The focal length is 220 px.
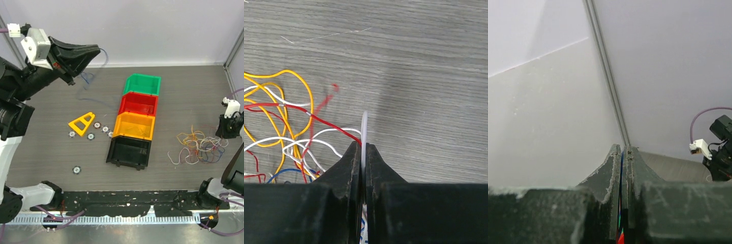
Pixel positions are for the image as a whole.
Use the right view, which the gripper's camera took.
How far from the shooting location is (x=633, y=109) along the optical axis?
1045mm

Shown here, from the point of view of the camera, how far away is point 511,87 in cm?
66.4

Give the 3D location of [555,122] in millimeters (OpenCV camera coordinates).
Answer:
(-191, 3, 807)

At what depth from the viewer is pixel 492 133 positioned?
2.088 ft

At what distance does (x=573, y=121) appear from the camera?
2.876 feet

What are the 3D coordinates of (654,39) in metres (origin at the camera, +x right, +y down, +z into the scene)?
(0.168, -0.311, 0.809)

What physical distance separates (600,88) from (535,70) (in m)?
0.334

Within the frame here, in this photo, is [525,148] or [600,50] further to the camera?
[600,50]

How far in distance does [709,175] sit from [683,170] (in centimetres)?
11.0

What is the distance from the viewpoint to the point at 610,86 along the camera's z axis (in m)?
1.028

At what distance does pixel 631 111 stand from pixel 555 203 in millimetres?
1041

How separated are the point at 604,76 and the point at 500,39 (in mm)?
466

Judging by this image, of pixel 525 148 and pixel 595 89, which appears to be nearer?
pixel 525 148

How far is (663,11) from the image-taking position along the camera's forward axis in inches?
29.14

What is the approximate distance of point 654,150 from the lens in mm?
1090

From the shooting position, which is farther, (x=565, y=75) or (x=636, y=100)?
(x=636, y=100)

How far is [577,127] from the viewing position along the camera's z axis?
2.941 ft

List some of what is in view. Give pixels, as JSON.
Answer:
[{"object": "blue strand", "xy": [622, 164]}]
